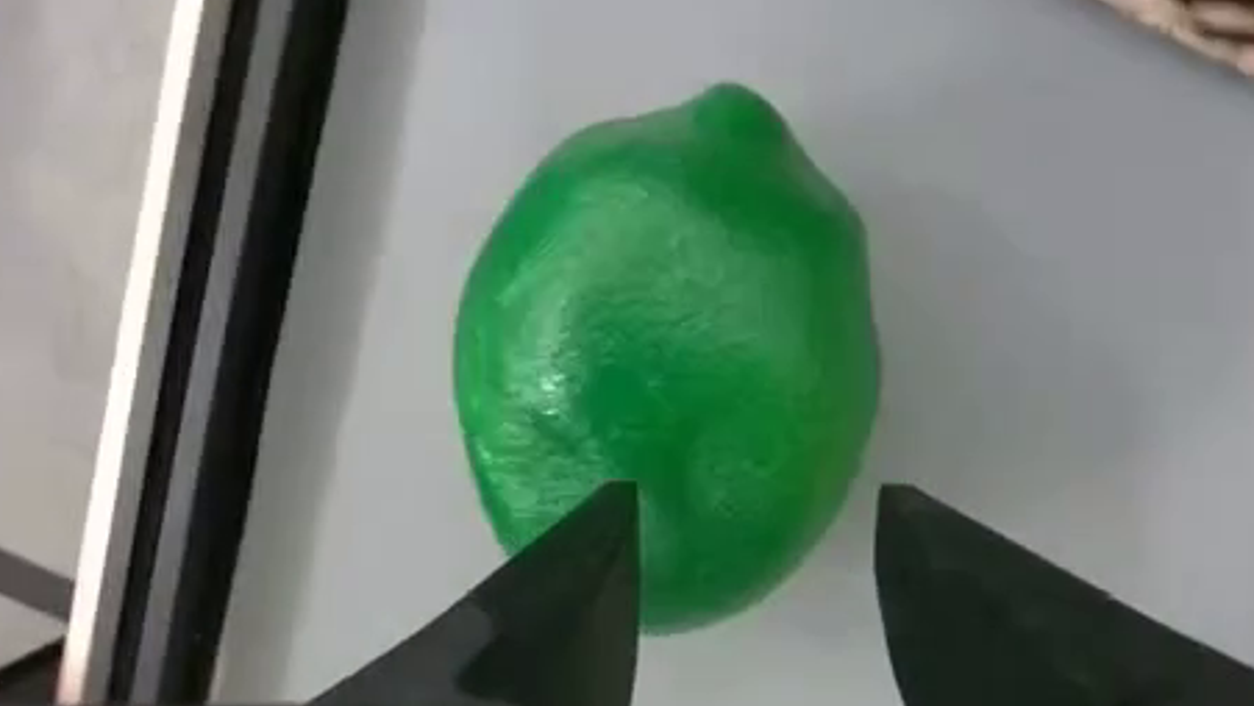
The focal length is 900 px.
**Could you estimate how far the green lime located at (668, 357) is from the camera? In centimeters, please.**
12.0 cm

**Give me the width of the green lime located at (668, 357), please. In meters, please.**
0.062 m

